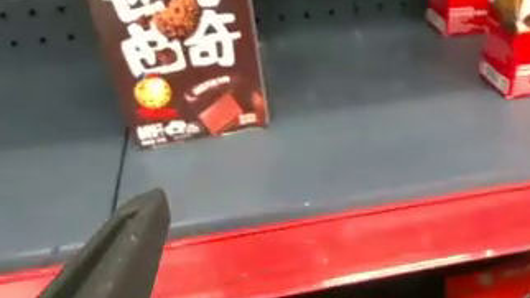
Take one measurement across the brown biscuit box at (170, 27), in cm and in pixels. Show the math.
Physical span: about 8.4 cm
Endpoints: (101, 39), (252, 14)
Span in pixels = sqrt((252 - 101)^2 + (39 - 14)^2) = 153 px
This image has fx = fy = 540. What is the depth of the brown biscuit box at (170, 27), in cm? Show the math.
Depth = focal length * physical span / span in pixels = 540 * 8.4 / 153 = 29.6 cm
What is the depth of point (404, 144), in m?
0.331
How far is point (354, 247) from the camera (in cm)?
28.7
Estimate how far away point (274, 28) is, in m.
0.493
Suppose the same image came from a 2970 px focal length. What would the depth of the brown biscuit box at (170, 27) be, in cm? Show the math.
Depth = focal length * physical span / span in pixels = 2970 * 8.4 / 153 = 163.1 cm
